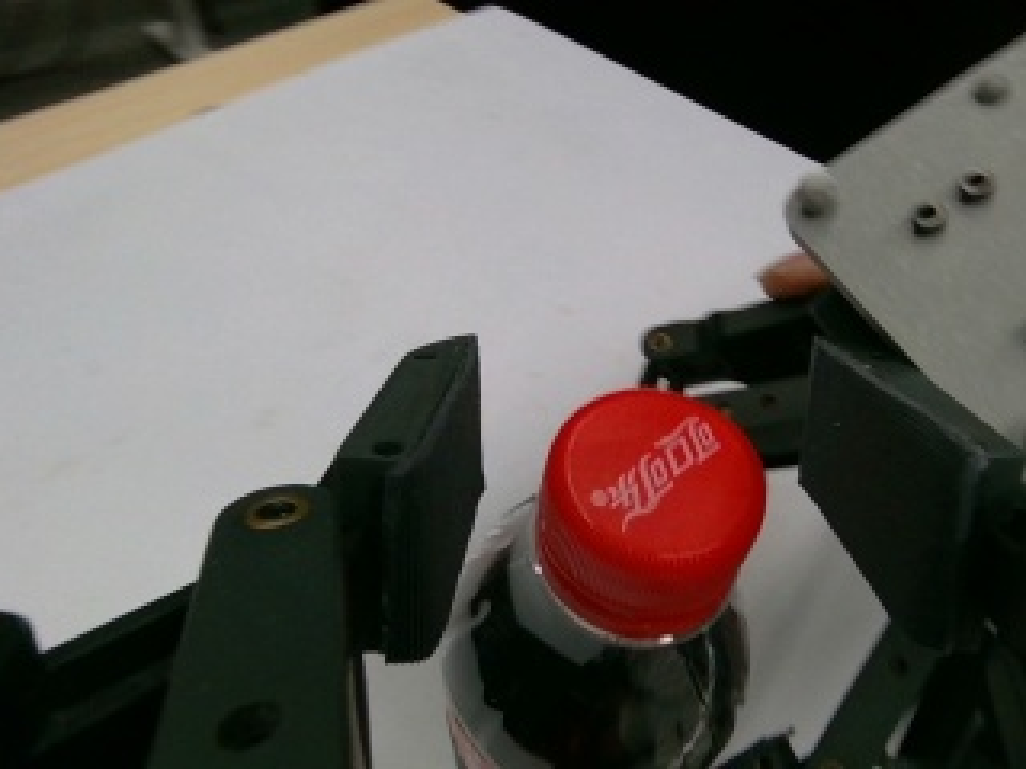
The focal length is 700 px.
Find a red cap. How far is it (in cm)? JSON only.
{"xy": [649, 507], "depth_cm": 8.7}
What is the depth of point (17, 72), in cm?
145.3
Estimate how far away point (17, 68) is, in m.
1.46
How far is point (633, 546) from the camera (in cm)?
8.4
